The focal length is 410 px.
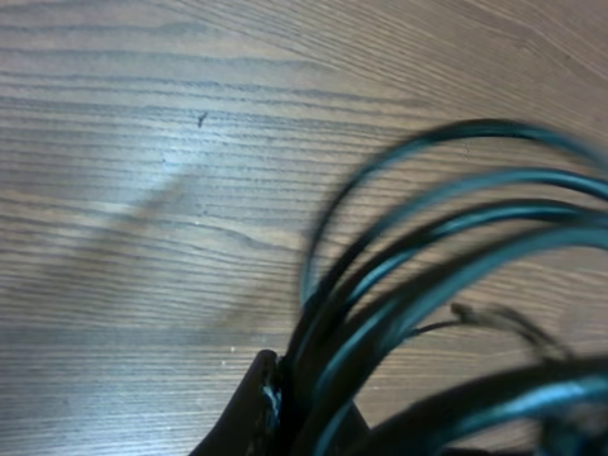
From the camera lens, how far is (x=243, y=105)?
0.886 ft

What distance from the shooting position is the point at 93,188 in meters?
0.232

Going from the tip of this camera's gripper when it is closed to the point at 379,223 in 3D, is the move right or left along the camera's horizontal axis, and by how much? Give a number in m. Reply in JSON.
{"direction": "right", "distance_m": 0.061}

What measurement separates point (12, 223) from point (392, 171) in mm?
255

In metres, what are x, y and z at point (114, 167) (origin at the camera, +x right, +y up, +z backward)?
(-0.110, 0.035, -0.237)

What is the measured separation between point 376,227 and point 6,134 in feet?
0.802

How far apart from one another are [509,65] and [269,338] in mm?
330

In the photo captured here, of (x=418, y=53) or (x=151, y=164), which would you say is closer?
(x=151, y=164)

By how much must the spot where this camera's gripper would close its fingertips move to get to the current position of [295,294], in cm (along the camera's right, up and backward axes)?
(-0.4, -1.4, -19.9)

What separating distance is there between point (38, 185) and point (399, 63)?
26.6 centimetres

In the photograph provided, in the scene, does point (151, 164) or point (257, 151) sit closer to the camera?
point (151, 164)

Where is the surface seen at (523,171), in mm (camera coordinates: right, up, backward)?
(213, 55, -398)

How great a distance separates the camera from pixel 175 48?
0.249 meters

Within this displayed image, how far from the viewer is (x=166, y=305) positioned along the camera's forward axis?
254 millimetres

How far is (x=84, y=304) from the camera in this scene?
23.3 cm

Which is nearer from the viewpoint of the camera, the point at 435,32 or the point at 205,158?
the point at 205,158

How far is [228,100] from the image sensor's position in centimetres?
26.5

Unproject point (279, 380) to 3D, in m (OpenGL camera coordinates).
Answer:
(-0.005, -0.030, -0.081)

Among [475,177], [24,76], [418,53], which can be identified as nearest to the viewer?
[24,76]

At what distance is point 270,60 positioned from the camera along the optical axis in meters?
0.277

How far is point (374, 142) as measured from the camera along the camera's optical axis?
31.8cm

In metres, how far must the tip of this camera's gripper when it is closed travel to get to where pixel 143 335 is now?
0.184

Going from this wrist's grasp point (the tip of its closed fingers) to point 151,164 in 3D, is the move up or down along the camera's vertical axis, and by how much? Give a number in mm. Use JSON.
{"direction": "up", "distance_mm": 72}

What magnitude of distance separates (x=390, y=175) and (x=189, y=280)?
173 millimetres

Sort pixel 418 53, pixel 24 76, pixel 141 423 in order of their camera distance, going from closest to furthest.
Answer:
pixel 24 76 → pixel 141 423 → pixel 418 53

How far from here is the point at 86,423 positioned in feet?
0.778

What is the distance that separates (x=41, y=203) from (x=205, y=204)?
9.0 centimetres
